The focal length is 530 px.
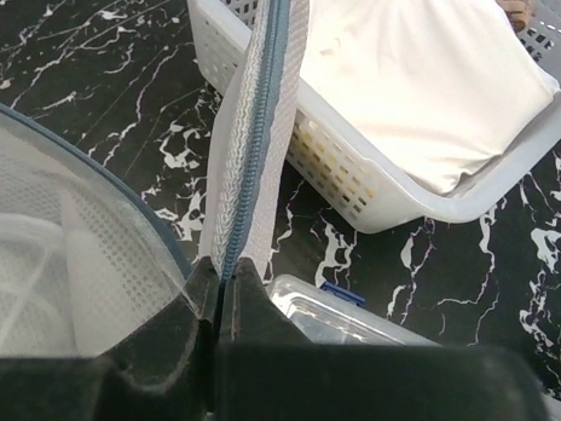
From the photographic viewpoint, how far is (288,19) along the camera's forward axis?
144 mm

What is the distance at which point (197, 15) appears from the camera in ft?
1.127

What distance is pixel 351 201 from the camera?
0.351 meters

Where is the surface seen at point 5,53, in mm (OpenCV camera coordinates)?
(-204, -116, 375)

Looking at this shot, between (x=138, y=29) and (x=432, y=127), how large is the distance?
0.251m

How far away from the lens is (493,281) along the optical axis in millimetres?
402

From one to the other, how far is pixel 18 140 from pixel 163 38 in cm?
23.0

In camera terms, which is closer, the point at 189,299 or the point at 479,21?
the point at 189,299

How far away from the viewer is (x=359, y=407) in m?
0.032

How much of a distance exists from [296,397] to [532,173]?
0.501 m

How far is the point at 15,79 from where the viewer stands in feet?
1.202

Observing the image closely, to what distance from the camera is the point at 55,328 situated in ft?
0.838

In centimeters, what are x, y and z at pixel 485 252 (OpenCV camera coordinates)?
(15.8, 3.2, 41.5)

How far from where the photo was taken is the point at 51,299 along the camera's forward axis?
255 mm

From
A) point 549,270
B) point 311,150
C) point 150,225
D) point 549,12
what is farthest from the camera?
point 549,12

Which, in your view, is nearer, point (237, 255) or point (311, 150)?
point (237, 255)

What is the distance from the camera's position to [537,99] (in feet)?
1.100

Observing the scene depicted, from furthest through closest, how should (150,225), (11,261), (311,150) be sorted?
(311,150) → (11,261) → (150,225)

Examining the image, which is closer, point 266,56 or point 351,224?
point 266,56

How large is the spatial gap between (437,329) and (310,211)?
12.0 cm

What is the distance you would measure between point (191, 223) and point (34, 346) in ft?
0.423

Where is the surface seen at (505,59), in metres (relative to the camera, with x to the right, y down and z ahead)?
(0.143, -0.096, 0.339)

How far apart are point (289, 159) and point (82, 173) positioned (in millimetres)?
187
